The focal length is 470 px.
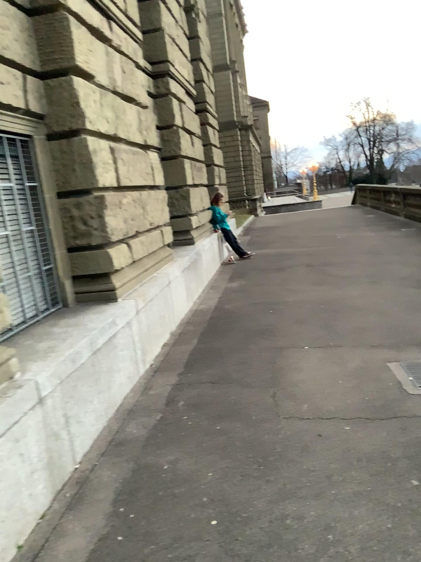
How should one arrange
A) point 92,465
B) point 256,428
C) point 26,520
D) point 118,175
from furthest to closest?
point 118,175
point 256,428
point 92,465
point 26,520

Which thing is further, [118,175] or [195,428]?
[118,175]

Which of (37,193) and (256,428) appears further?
(37,193)

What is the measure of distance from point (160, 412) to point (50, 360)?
1.07 m

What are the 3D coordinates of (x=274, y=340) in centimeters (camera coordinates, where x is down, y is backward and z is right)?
(69, -492, 68)

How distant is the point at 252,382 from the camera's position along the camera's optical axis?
3996mm

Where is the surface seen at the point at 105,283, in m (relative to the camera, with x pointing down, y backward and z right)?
(0.08, -4.44, -0.99)

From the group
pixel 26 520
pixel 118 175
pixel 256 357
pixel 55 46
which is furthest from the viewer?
pixel 118 175

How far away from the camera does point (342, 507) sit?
2.42 metres

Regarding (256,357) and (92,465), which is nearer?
(92,465)

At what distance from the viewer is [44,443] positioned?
2676mm

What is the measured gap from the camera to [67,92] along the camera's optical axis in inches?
159

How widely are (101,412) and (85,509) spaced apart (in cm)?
100

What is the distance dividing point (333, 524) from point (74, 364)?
1828mm

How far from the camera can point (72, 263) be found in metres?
4.28

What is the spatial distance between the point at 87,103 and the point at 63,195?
34.5 inches

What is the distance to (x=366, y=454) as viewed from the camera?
284 cm

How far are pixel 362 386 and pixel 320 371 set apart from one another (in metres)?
0.44

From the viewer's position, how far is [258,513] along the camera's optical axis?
242 centimetres

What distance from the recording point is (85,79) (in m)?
4.19

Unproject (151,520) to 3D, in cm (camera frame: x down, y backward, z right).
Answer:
(128, -244, -30)

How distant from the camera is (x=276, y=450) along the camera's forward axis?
2977mm

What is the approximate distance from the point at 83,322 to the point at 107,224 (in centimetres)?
110
